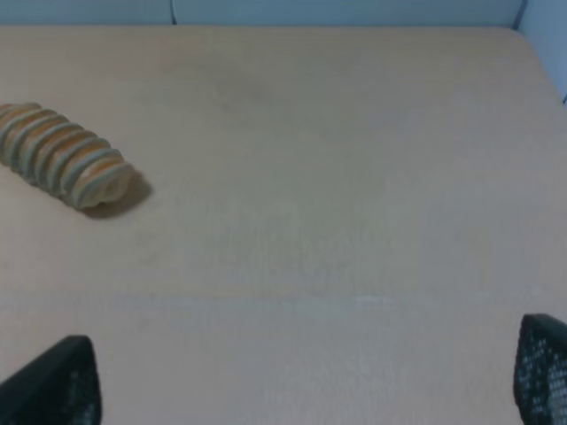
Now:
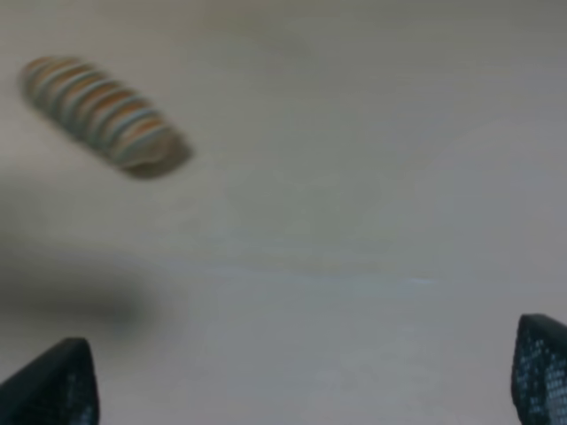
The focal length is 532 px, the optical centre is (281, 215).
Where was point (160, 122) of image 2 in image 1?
[119, 161]
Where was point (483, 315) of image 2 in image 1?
[433, 328]
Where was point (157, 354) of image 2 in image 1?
[118, 385]
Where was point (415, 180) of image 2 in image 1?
[365, 206]
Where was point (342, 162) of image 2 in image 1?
[296, 193]
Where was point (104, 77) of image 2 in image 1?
[62, 121]
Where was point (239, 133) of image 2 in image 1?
[197, 170]
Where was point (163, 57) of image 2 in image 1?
[121, 103]
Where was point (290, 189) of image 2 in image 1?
[247, 220]
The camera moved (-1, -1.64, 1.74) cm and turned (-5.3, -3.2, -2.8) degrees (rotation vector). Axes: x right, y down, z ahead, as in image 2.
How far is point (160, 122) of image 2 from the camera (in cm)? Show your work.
In image 1: (119, 161)
Lens distortion: small
Corrected for the turn = (119, 161) rotated by (5.3, 3.2, 2.8) degrees = (153, 105)
Parallax in y = 105 - 122 = -17 px
Pixels from centre = 105 - 215 = -110 px
Depth = (focal length × move down - pixels from centre × move ahead) / parallax = (532 × (-1.64) - (-110) × 1.74) / (-17) = (-872.48 - (-191.4)) / (-17) = -681.08 / (-17) = 40.1 cm
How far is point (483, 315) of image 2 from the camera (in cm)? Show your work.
In image 1: (433, 328)
Lens distortion: small
Corrected for the turn = (433, 328) rotated by (5.3, 3.2, 2.8) degrees = (458, 287)
Parallax in y = 287 - 315 = -28 px
Pixels from centre = 287 - 215 = 72 px
Depth = (focal length × move down - pixels from centre × move ahead) / parallax = (532 × (-1.64) - 72 × 1.74) / (-28) = (-872.48 - 125.28) / (-28) = -997.76 / (-28) = 35.6 cm
